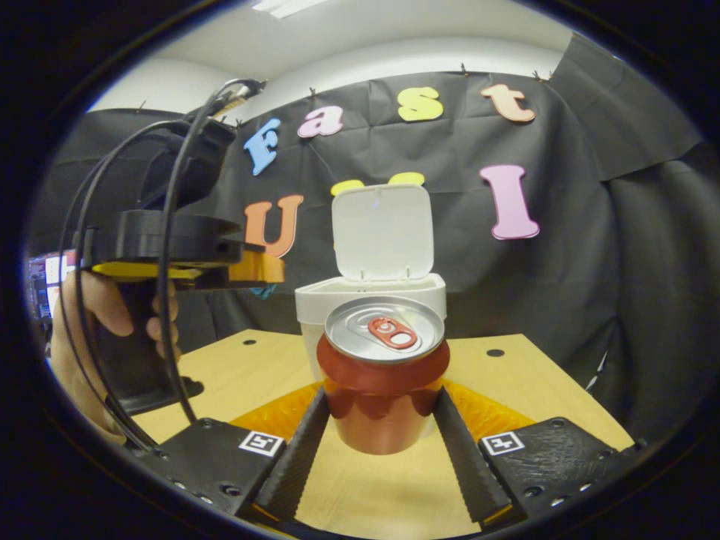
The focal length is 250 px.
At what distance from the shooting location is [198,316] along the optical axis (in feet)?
2.870

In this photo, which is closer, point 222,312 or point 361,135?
point 361,135

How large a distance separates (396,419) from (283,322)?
940 millimetres

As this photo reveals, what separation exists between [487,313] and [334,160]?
2.858 feet

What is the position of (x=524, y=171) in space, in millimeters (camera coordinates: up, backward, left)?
(395, -609, -548)

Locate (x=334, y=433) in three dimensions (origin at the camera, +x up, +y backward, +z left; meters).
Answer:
(-0.313, -0.318, 0.053)

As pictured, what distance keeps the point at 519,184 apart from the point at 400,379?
829 mm

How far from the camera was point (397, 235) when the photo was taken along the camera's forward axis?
432mm

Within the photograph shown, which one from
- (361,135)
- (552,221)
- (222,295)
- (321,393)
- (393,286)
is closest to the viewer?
(321,393)

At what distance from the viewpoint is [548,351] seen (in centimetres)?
61.0

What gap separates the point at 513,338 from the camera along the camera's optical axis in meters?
0.618

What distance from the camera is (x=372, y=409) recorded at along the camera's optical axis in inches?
3.58

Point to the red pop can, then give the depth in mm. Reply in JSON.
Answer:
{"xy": [381, 375], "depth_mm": 87}

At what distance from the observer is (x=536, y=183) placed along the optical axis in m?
0.596

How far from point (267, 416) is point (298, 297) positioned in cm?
21.5

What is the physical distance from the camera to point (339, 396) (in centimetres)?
9.8

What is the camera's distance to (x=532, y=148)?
58.3 centimetres

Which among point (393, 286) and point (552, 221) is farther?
point (552, 221)
